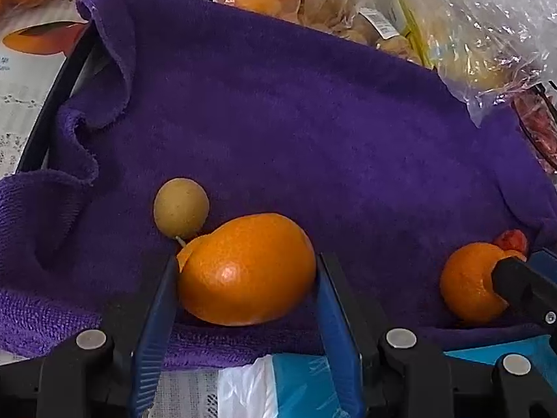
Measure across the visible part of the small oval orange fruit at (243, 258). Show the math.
True size ≈ 3.0 cm
Edge pixels: (236, 218), (255, 323)
Size in the image = √((255 − 236)² + (323 − 218)²) = 107 px
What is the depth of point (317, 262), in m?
0.113
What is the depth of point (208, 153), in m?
0.209
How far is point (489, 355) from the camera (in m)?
0.119
